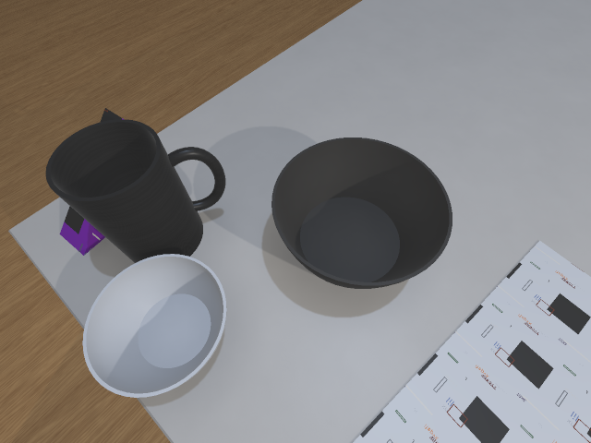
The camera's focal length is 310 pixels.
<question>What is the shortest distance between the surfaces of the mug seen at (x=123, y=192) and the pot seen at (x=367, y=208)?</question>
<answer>4.8 cm</answer>
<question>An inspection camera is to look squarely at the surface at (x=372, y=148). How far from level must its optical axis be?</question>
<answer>12°</answer>
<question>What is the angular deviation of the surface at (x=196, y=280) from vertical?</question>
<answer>29°</answer>
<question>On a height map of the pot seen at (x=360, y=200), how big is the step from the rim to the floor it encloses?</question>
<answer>6.3 cm</answer>
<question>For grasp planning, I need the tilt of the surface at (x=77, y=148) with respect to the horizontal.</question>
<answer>90°</answer>
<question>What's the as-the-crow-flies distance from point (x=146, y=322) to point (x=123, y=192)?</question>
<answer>12.3 cm</answer>
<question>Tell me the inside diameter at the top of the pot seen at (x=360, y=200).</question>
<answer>13.9 cm</answer>
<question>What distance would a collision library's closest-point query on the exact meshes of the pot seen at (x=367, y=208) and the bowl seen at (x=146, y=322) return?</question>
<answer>5.8 cm</answer>
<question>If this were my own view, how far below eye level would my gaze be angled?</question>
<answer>59°</answer>
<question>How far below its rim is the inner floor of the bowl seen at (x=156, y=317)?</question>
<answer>3.8 cm</answer>
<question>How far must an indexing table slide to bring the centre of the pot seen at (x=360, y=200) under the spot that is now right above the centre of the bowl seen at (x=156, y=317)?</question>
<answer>17.7 cm</answer>
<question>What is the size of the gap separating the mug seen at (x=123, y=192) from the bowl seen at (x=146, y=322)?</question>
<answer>0.8 cm</answer>
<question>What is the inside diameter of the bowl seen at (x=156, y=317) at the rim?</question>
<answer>9.7 cm</answer>
